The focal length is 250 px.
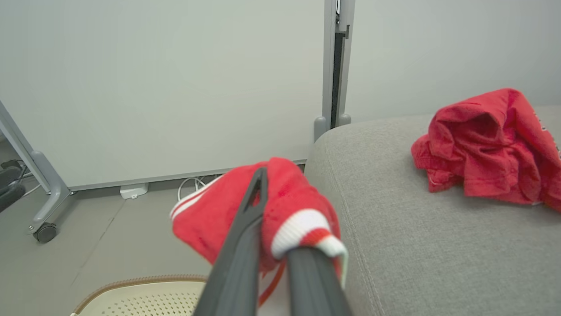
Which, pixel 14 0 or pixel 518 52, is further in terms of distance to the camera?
pixel 518 52

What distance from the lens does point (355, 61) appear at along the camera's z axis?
2.297ft

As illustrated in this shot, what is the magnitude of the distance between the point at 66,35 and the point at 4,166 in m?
0.913

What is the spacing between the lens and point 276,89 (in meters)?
0.728

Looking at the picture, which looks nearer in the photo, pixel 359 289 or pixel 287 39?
pixel 359 289

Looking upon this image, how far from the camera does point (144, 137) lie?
0.775 meters

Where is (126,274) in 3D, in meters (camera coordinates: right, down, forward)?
(-0.423, 0.319, 0.644)

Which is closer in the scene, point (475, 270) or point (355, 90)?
point (475, 270)

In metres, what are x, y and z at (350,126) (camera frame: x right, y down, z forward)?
(0.147, -0.066, 0.516)

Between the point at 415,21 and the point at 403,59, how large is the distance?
9.9cm

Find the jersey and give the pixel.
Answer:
[218,219]

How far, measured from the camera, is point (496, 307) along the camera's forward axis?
0.656 ft

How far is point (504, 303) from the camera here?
0.201m

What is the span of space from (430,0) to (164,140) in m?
0.859

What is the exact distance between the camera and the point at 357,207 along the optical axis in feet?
1.083

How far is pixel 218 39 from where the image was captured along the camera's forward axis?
2.091 ft

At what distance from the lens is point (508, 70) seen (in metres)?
0.742

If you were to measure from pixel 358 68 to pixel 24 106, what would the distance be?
1002 millimetres
